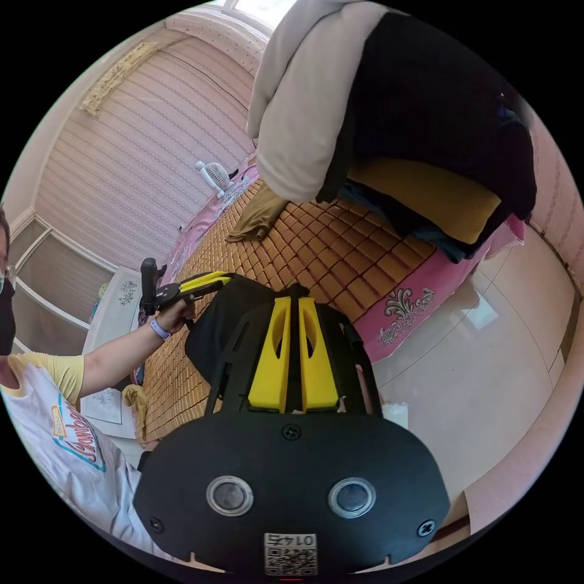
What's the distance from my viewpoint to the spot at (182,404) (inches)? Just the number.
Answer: 14.0
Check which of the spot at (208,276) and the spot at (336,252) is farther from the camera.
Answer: spot at (208,276)
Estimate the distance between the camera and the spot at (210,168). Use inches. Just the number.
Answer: 33.8
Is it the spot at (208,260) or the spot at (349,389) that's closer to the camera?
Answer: spot at (349,389)
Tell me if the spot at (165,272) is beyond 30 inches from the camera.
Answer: yes
